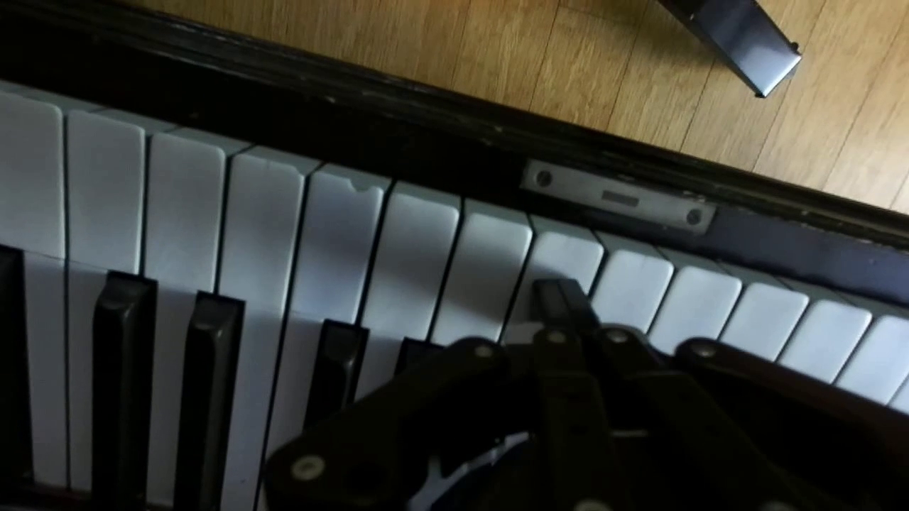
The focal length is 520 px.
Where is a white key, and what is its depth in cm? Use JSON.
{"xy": [567, 255], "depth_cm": 16.5}
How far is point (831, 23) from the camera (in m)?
0.810
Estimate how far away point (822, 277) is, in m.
0.189
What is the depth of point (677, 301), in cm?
17.1
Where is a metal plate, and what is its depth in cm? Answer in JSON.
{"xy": [618, 197], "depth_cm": 17.9}
